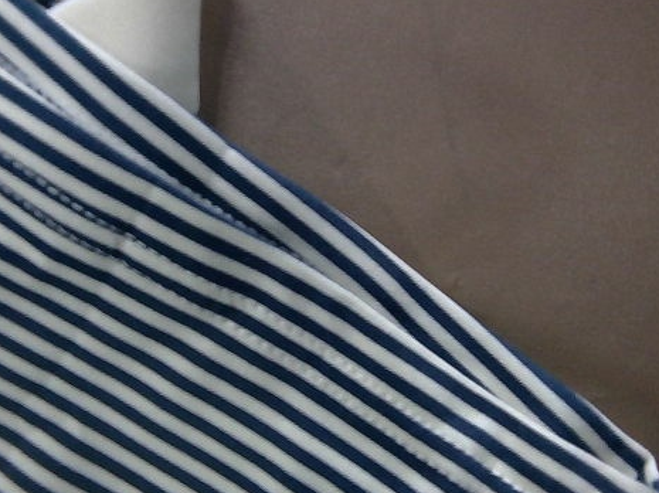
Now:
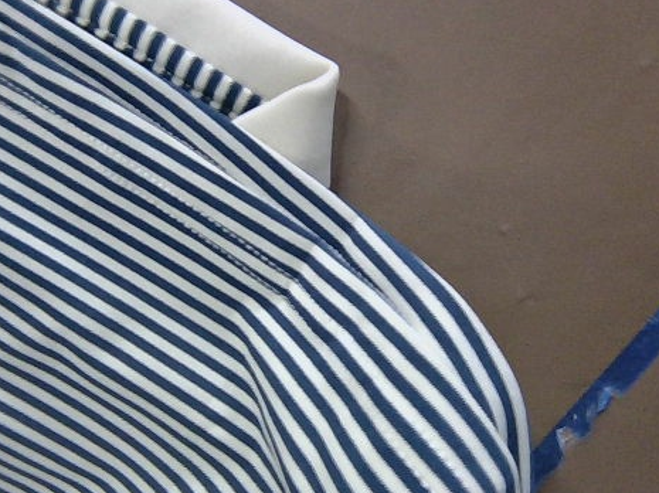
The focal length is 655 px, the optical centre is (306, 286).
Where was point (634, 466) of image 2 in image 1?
out of view
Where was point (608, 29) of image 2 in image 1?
out of view
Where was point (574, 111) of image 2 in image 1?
out of view
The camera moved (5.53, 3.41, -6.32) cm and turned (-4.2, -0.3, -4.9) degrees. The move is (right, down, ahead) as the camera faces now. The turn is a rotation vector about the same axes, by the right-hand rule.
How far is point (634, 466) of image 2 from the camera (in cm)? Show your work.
In image 1: out of view, so can't triangulate
Depth by eye ~ 21.2 cm
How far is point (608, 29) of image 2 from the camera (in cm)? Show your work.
In image 1: out of view, so can't triangulate
Depth by eye ~ 19.9 cm
